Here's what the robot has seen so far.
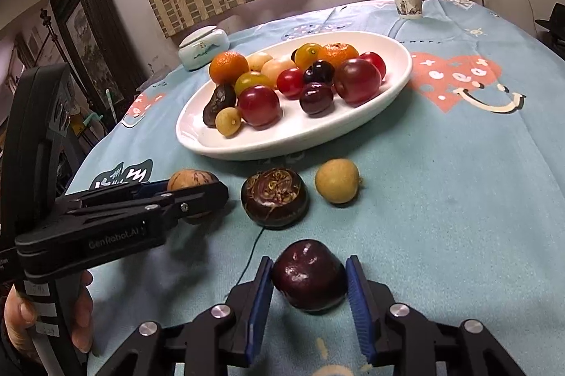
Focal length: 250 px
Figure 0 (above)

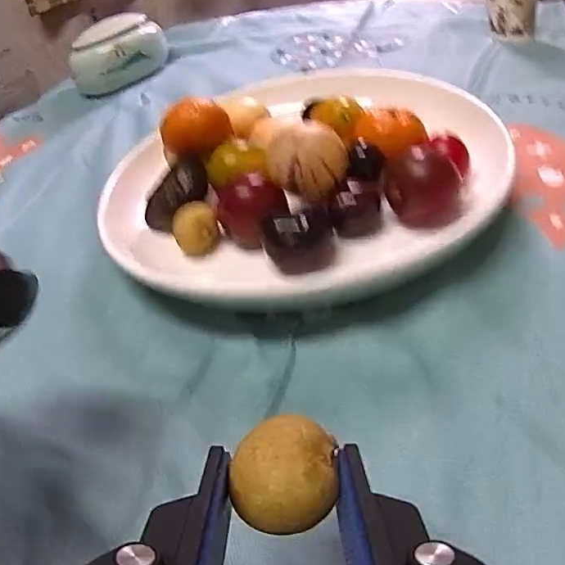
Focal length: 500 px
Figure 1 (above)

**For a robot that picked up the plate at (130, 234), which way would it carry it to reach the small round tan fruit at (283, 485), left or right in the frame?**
Right.

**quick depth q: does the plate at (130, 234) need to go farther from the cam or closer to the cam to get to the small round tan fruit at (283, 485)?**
Closer.

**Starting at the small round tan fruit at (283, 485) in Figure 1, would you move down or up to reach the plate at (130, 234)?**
Up.

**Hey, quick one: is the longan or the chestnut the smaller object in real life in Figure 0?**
The longan.

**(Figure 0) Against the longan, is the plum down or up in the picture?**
Down.

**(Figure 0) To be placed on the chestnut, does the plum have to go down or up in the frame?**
Up.

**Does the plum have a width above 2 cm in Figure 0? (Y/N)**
Y.

